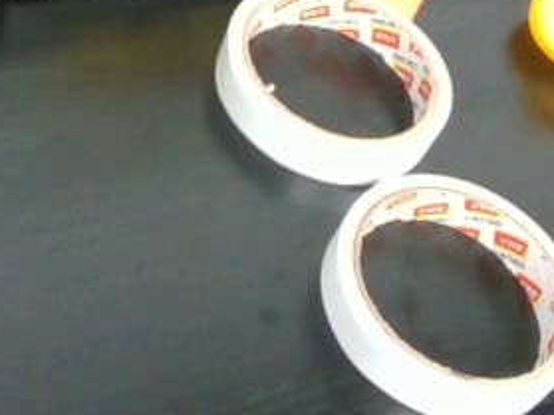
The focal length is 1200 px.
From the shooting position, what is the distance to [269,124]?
453mm

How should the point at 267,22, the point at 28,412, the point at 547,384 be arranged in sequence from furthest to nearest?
the point at 267,22 > the point at 547,384 > the point at 28,412

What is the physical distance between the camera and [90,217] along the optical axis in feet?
1.369

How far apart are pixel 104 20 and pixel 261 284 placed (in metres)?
0.134

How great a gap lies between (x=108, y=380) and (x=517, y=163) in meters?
0.209

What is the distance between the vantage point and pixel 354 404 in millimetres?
404

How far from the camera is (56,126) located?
1.436ft

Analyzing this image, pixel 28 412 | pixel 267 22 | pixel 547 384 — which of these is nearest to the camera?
pixel 28 412

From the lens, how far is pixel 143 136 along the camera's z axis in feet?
1.472

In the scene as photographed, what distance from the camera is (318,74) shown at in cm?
49.8

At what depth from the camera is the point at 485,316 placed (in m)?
0.445

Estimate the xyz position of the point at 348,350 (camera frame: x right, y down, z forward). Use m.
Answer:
(0.024, 0.049, 0.413)

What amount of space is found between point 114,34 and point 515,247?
0.177m

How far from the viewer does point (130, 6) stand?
0.489 m

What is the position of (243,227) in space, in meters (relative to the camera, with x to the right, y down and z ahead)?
(-0.012, 0.007, 0.436)

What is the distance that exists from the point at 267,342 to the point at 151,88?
4.64 inches

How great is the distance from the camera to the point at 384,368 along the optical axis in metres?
0.403

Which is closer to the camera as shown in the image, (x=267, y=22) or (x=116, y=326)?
(x=116, y=326)

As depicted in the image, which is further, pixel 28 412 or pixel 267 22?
pixel 267 22

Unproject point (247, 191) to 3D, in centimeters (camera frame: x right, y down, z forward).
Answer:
(-1.1, -0.6, 44.7)

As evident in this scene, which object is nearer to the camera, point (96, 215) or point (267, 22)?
point (96, 215)

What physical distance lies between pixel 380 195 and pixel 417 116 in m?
0.064

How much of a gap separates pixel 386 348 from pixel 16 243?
0.421 ft
